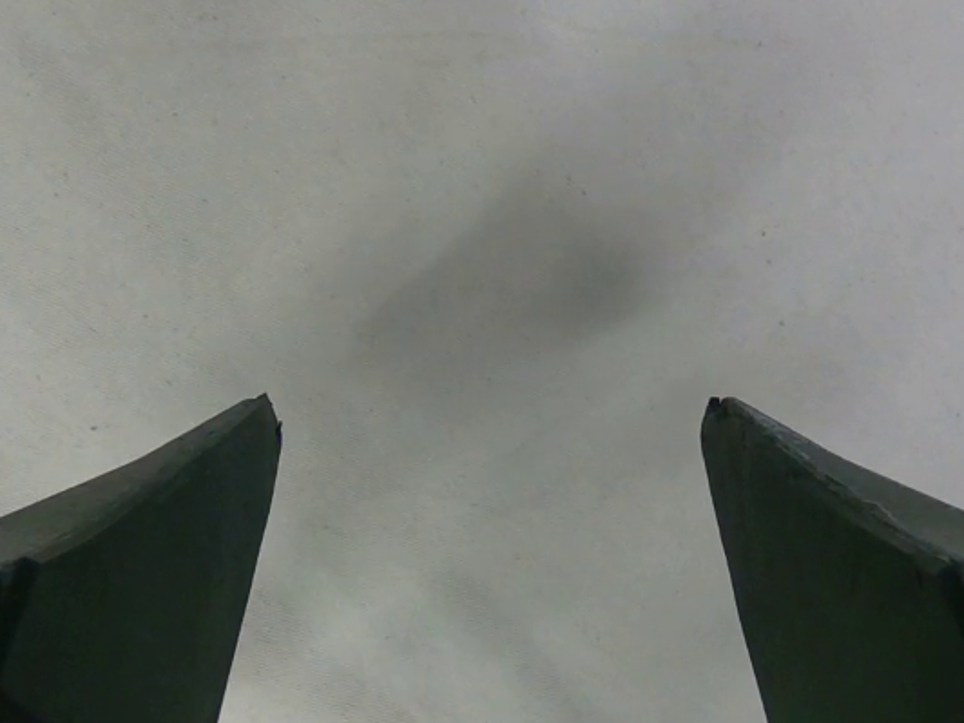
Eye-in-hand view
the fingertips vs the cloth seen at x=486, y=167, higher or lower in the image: lower
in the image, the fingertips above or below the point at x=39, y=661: above
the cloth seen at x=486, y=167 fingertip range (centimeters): 5
